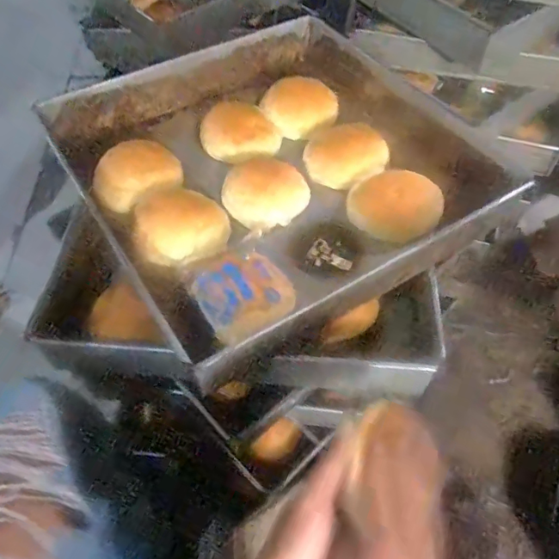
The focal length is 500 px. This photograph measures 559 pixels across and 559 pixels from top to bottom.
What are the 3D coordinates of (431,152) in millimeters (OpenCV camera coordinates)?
(202, -169, 671)

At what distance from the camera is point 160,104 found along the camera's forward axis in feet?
2.222

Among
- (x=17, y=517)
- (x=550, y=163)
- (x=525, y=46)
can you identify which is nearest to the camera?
(x=17, y=517)

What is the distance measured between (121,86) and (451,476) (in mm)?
804

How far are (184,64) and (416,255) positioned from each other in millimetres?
406

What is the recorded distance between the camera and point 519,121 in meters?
0.852

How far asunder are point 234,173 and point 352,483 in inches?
15.22

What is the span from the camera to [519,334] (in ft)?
3.397

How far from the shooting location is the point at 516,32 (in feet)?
2.568

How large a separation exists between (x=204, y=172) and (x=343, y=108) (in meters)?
0.224

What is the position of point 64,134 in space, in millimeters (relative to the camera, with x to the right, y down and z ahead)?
(-267, -180, 627)

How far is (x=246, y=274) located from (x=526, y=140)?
0.645m

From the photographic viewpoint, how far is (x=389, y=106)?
2.227 feet

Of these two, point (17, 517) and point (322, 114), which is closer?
point (17, 517)

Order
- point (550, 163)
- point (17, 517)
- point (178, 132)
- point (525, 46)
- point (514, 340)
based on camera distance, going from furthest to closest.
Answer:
1. point (514, 340)
2. point (550, 163)
3. point (525, 46)
4. point (178, 132)
5. point (17, 517)

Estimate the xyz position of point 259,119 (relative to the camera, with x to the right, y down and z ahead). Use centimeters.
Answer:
(-2.5, -20.0, 63.1)

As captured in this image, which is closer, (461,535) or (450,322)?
(461,535)

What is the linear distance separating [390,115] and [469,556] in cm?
66.7

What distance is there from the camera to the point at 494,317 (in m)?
1.079

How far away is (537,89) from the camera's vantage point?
2.698 feet

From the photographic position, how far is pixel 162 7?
1.083m

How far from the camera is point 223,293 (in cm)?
48.2
